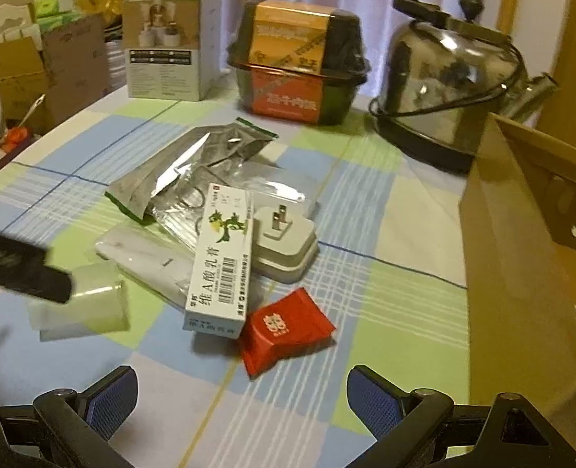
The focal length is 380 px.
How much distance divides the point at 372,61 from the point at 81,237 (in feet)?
4.66

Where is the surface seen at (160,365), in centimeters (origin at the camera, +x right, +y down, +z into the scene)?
(-8.8, 9.1, 25.0)

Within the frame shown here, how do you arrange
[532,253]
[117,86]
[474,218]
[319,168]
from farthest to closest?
[117,86] > [319,168] > [474,218] > [532,253]

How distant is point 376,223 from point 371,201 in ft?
0.13

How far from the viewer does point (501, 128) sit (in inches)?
14.86

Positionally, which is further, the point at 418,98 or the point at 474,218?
the point at 418,98

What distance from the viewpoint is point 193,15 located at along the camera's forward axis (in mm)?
519

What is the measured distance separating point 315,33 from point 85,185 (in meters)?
0.35

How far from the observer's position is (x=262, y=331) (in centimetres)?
26.2

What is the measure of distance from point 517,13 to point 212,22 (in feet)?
2.54

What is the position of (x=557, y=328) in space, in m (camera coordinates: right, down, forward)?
(0.142, 0.043, 0.163)

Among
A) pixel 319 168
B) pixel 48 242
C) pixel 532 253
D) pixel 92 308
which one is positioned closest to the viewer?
pixel 532 253

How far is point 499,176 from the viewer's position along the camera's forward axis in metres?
0.31

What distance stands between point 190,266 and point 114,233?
8.9cm

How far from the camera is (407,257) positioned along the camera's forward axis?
37.2cm

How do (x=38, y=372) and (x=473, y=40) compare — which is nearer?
(x=38, y=372)

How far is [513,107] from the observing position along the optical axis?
17.07 inches

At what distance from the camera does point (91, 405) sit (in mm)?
84

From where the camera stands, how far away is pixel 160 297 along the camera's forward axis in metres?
0.30

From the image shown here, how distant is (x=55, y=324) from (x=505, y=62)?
22.76 inches

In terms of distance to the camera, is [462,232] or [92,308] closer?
[92,308]

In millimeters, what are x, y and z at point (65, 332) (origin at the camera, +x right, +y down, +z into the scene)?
(-169, 73, 257)

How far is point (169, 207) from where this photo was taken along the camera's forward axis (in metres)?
0.36
